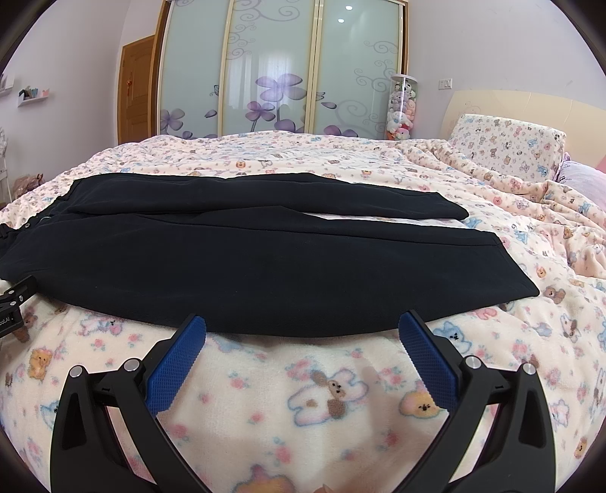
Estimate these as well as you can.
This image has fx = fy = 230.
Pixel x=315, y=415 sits 92 mm from the camera.
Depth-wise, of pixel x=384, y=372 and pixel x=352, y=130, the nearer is pixel x=384, y=372.
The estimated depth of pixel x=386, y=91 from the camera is 1799 mm.
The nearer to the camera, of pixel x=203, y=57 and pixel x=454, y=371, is pixel x=454, y=371.
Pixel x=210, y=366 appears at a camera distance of 111 mm.
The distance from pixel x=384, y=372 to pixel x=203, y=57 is 2583 mm.
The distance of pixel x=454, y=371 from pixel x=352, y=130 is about 2315 mm.
